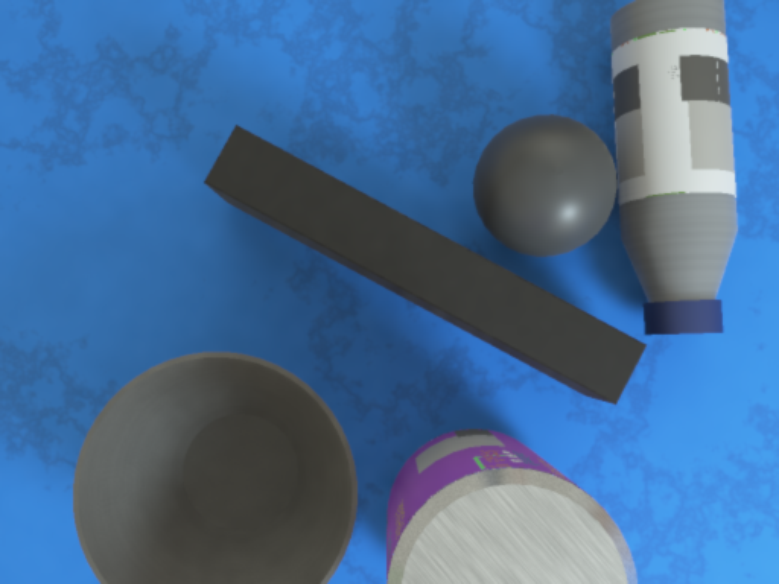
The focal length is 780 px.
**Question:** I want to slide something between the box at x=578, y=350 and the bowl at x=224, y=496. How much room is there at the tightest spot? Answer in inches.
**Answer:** Around 2 in

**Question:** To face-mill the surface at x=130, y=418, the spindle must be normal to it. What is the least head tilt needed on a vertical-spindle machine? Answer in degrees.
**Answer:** Around 67 deg

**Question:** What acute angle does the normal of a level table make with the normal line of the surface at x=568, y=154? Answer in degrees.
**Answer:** Around 16 deg

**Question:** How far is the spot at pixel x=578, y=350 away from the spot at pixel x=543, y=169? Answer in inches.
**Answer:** Around 3 in

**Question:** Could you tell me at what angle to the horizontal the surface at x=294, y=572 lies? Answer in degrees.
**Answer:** Around 64 deg

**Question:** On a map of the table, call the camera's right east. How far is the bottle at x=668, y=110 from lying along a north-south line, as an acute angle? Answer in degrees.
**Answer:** Around 3 deg

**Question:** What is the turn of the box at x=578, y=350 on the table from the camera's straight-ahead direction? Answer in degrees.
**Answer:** Around 62 deg

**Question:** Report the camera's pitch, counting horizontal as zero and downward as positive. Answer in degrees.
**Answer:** Around 86 deg

